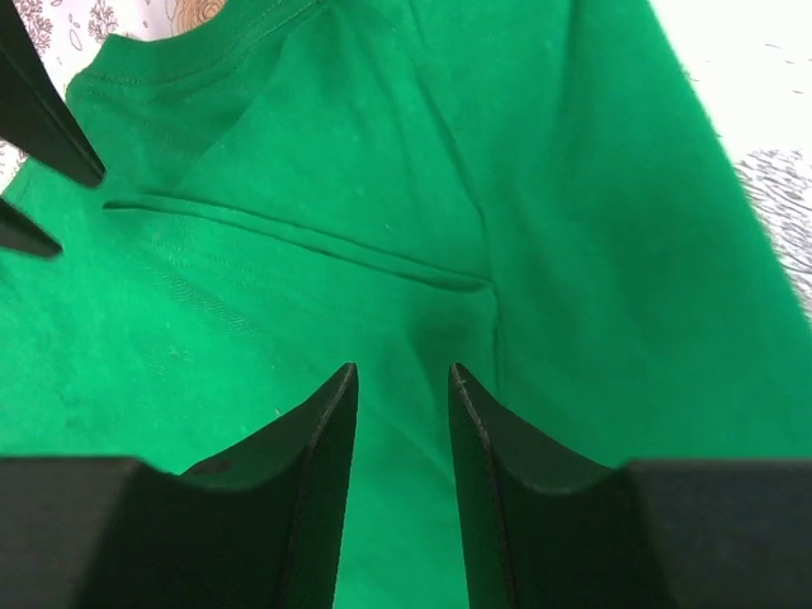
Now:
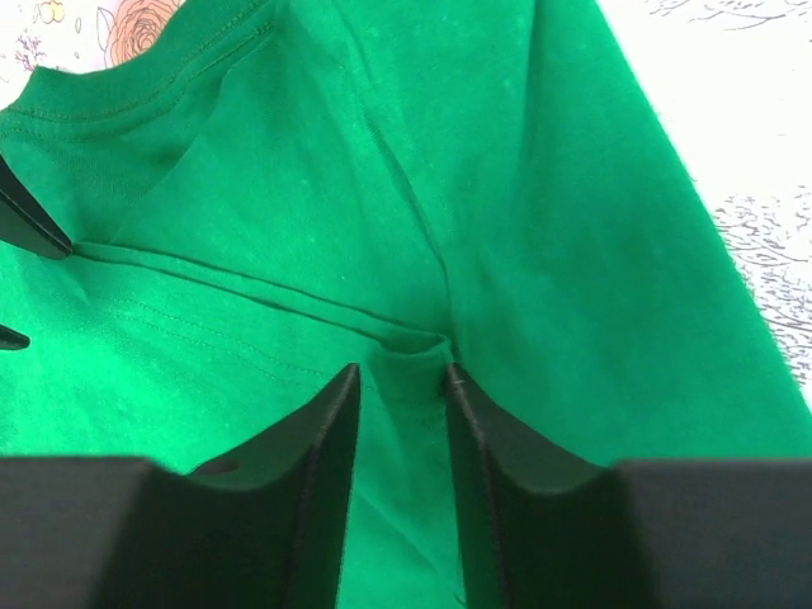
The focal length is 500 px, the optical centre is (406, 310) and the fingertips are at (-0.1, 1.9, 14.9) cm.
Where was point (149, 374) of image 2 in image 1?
[201, 318]
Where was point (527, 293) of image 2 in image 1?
[559, 240]
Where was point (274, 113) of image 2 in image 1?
[329, 74]
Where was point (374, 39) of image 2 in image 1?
[427, 3]
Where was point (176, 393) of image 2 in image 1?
[226, 337]
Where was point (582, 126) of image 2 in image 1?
[618, 85]
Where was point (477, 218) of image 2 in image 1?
[515, 171]
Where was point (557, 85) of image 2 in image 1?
[595, 46]
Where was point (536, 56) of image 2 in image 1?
[576, 18]
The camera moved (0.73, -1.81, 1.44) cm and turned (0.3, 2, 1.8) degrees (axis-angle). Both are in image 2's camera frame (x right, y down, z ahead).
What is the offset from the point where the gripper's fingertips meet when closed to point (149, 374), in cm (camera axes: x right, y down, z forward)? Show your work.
In image 1: (201, 318)
Lens distortion: small
Without the rotation = (201, 318) rotated by (-0.3, -2, -1.8) degrees = (181, 328)
Shift in y = 328 - 374 = -46 px
Pixels from centre = 328 - 310 = 18 px
Depth = (focal length * move down - pixels from centre * move ahead) / shift = (500 * (-1.81) - 18 * 1.44) / (-46) = (-905 - 25.92) / (-46) = -930.92 / (-46) = 20.2 cm
Right of the camera = (x - centre x) * depth / focal length = (149 - 406) * 20.2 / 500 = -10.4 cm
Down from the camera = (y - centre y) * depth / focal length = (374 - 310) * 20.2 / 500 = 2.6 cm
From the fingertips = (right, down, depth) - fingertips = (-10.4, 2.6, 20.2) - (-0.1, 1.9, 14.9) = (-10.3, 0.7, 5.3) cm
Would the fingertips close on that exact spot? no
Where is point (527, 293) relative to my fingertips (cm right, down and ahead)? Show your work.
In image 1: (559, 240)
Lens distortion: small
Without the rotation = (559, 240) rotated by (-0.3, -2, -1.8) degrees = (538, 239)
Shift in y = 239 - 293 = -54 px
Pixels from centre = 239 - 310 = -71 px
Depth = (focal length * move down - pixels from centre * move ahead) / shift = (500 * (-1.81) - (-71) * 1.44) / (-54) = (-905 - (-102.24)) / (-54) = -802.76 / (-54) = 14.9 cm
Right of the camera = (x - centre x) * depth / focal length = (527 - 406) * 14.9 / 500 = 3.6 cm
Down from the camera = (y - centre y) * depth / focal length = (293 - 310) * 14.9 / 500 = -0.5 cm
From the fingertips = (right, down, depth) - fingertips = (3.6, -0.5, 14.9) - (-0.1, 1.9, 14.9) = (3.7, -2.4, 0.0) cm
Would the fingertips close on that exact spot? no
